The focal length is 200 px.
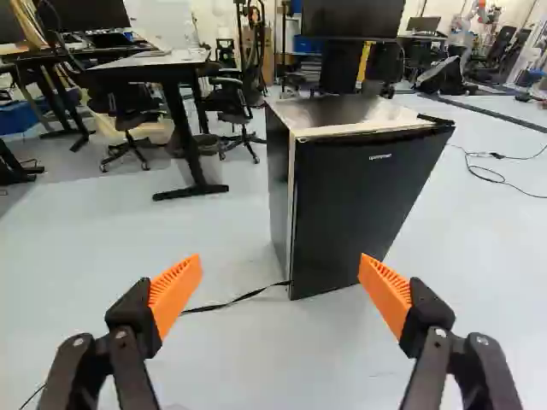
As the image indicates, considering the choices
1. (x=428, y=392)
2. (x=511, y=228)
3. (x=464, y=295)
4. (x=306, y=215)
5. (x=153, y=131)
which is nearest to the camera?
(x=428, y=392)

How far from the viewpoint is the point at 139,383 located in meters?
0.082

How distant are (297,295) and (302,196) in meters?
0.568

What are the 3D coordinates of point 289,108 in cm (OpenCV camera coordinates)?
(2.5, -34.4, 67.4)

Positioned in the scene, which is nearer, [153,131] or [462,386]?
[462,386]

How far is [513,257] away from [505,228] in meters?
0.288

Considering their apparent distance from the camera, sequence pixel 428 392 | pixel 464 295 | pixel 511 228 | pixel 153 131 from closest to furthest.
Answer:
pixel 428 392, pixel 464 295, pixel 511 228, pixel 153 131

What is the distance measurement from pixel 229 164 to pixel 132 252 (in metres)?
1.164

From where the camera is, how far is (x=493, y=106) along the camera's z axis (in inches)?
149.03

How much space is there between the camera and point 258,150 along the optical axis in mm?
2287

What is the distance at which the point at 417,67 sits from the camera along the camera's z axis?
4289 millimetres

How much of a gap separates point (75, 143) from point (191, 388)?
3.012 m

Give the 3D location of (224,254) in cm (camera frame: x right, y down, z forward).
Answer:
(-33.4, 24.1, 119.4)

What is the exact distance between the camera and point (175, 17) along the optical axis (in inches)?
135.92

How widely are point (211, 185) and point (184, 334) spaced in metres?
1.084

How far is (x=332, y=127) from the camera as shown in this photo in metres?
0.550

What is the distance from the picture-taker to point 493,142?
8.365 feet

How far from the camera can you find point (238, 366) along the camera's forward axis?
783mm

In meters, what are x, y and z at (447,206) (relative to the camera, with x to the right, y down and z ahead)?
(1.268, -0.051, 1.551)

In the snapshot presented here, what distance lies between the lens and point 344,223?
702 millimetres

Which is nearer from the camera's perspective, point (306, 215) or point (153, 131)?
point (306, 215)

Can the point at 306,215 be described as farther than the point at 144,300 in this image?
Yes

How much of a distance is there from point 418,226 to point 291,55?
4071 millimetres
